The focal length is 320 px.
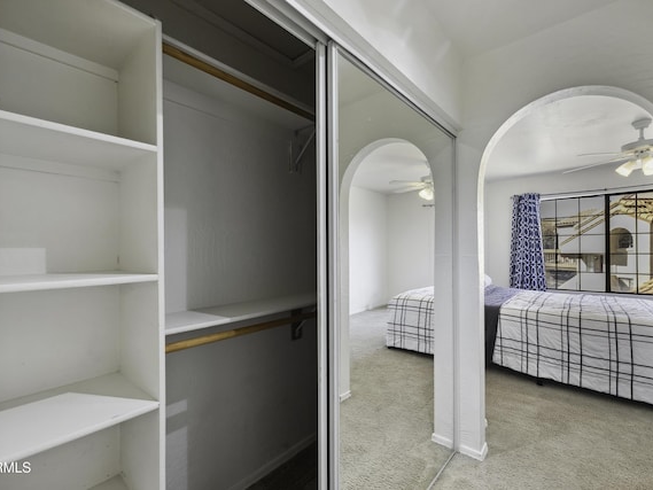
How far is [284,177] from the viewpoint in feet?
5.17

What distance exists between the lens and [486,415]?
2.48 m

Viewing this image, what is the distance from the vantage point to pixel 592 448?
2.14m

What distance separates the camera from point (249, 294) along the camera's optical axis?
1446 millimetres

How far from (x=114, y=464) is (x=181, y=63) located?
1.31m

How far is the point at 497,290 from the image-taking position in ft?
13.9

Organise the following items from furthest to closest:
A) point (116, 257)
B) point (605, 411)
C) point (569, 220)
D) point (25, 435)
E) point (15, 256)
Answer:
point (569, 220) > point (605, 411) > point (116, 257) > point (15, 256) > point (25, 435)

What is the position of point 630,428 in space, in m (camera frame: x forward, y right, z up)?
(2.38, 2.21, -1.34)

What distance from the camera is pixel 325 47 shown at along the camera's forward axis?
111cm

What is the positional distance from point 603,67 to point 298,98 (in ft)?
4.84

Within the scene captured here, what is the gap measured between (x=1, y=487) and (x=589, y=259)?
6618 mm

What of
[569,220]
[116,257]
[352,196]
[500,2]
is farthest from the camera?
[569,220]

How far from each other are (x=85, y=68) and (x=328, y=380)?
1.27 meters

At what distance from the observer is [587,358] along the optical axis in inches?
112

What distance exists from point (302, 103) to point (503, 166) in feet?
14.6

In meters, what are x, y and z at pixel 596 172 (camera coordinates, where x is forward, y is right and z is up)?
(4.92, 4.06, 1.09)

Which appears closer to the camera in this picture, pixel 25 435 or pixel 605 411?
pixel 25 435

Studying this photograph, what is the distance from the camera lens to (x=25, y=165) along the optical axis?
81 cm

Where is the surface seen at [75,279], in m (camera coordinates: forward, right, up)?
(0.71, -0.58, -0.08)

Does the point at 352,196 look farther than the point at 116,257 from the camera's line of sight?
Yes

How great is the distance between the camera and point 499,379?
3.16m

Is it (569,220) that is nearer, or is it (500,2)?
(500,2)

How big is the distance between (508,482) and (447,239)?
54.7 inches
